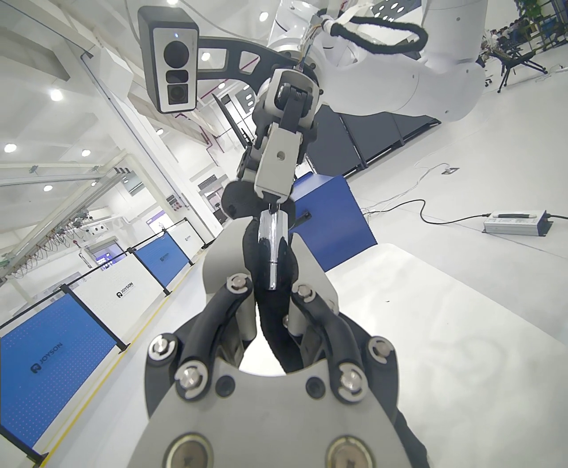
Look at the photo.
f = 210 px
Would the spot at (x=109, y=141) be more than 1300 cm from the camera in this shot? -> No
Would the spot at (x=395, y=247) be more than 30 cm from the camera in this shot? -> Yes
Would the spot at (x=339, y=272) be more than 70 cm from the camera in this shot? -> No
Would the spot at (x=119, y=336) be more than 100 cm from the camera in this shot? -> Yes
Would the spot at (x=482, y=327) be more than 10 cm from the camera in this shot? -> Yes
